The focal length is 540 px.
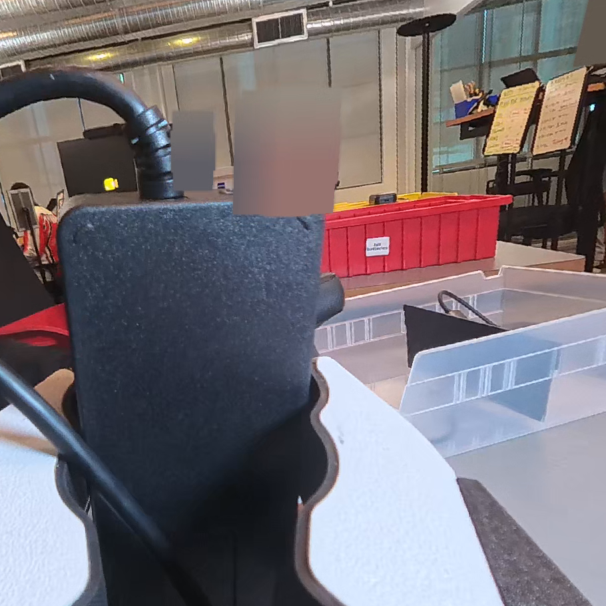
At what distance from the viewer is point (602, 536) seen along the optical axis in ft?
1.163

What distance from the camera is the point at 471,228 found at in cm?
105.4

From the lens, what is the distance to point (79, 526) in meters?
0.071

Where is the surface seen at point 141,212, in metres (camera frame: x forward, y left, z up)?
(0.088, 0.027, 0.014)

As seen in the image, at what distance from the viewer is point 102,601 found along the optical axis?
0.064m

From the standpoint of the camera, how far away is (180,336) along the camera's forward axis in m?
0.096

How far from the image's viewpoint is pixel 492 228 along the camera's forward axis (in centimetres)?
106.5

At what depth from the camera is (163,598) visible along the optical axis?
10.7cm

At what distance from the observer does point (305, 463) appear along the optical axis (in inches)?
4.20

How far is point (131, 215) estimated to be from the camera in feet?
0.288
